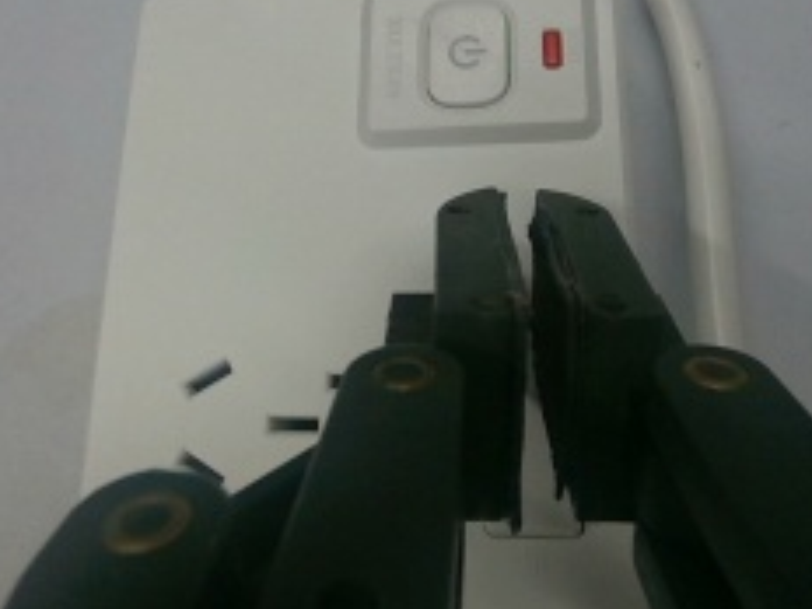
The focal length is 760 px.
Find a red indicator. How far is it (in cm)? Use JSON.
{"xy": [551, 43], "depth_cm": 12.2}
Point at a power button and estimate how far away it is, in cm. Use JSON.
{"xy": [463, 22], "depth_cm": 12.6}
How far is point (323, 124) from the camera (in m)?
0.13
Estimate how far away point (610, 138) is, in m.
0.12
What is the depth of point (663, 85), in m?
0.14
